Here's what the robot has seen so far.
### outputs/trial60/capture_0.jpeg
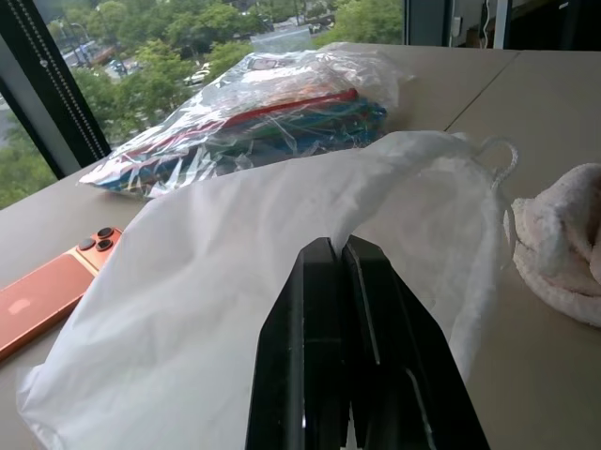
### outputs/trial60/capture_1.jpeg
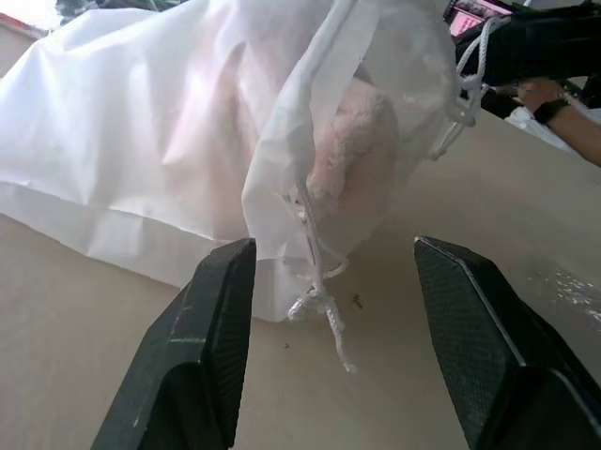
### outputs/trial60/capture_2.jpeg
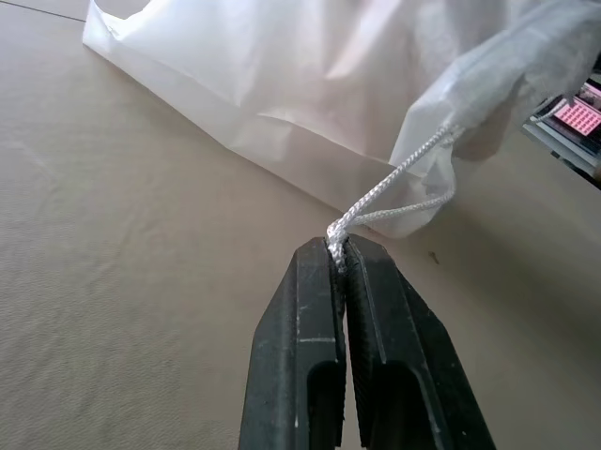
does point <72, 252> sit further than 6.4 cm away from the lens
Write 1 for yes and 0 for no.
1
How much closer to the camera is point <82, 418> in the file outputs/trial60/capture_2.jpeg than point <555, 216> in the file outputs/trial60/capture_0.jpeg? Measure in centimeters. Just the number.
13.9
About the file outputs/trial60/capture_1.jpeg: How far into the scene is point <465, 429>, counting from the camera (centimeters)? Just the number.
7.3
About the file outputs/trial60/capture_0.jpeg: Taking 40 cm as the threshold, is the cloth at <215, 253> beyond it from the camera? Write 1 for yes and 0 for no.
0
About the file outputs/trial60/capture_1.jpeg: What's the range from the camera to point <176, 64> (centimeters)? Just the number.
14.5
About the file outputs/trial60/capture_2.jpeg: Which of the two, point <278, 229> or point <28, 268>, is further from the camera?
point <278, 229>
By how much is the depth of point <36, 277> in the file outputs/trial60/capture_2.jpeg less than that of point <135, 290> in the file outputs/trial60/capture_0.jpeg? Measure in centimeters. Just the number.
7.4
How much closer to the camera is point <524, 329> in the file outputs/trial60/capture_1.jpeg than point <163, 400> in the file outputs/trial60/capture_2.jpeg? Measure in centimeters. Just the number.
2.6
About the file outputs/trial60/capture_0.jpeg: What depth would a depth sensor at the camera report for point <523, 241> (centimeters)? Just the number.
24.4
